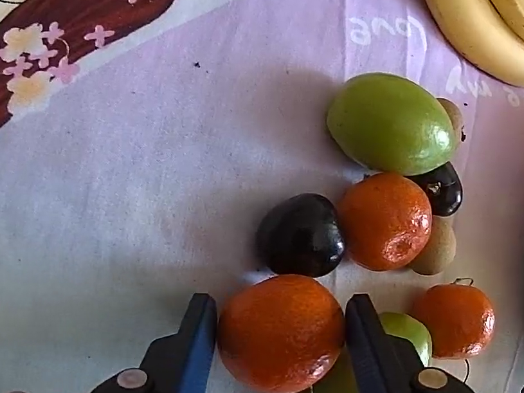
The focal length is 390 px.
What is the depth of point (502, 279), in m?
0.190
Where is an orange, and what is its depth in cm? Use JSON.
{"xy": [280, 329], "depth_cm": 10.6}
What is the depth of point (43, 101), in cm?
11.6
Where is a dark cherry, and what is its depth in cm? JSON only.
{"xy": [298, 237], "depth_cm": 12.8}
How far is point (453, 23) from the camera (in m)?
0.188
